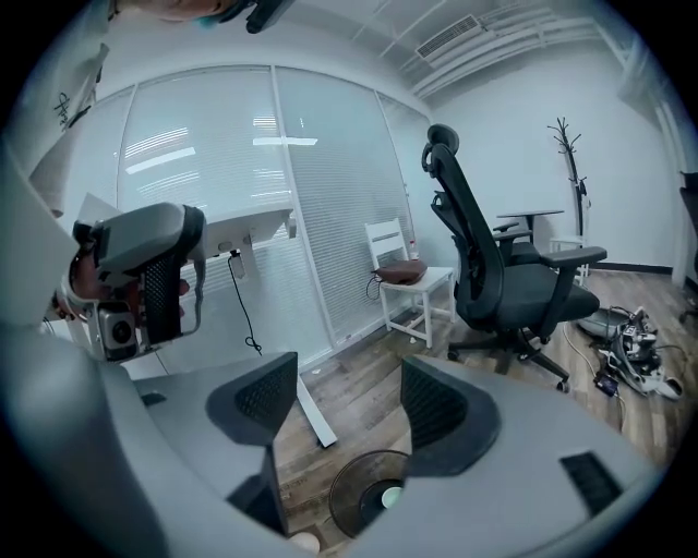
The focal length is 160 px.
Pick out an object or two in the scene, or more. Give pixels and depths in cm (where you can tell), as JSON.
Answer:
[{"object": "white side chair", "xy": [414, 289], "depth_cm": 94.1}, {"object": "black office chair", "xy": [492, 261], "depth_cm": 44.4}, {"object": "bin", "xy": [351, 497]}, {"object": "cup", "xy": [389, 499]}]

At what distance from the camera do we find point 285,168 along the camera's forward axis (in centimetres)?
92.4

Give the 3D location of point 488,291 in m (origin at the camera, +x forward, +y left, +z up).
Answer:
(0.461, -0.467, -0.073)

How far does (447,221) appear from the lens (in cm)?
120.9

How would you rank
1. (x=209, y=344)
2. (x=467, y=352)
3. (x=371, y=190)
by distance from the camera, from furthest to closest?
(x=371, y=190)
(x=467, y=352)
(x=209, y=344)

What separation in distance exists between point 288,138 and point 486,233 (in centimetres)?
123.7

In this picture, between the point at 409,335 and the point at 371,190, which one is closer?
the point at 409,335

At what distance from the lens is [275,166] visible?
892mm

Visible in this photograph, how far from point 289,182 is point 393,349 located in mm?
1306

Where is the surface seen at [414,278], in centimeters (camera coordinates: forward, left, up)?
(96.4, -39.8, -5.1)

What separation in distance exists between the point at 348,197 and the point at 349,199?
0.060 ft

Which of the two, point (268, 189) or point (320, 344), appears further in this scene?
point (320, 344)

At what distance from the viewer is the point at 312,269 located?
1.068 m

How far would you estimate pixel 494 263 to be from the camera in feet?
1.432

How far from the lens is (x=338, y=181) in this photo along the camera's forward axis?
114.3cm

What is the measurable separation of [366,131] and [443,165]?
122.9 cm

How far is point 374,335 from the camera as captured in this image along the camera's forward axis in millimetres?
1310

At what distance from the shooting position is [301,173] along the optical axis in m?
0.985
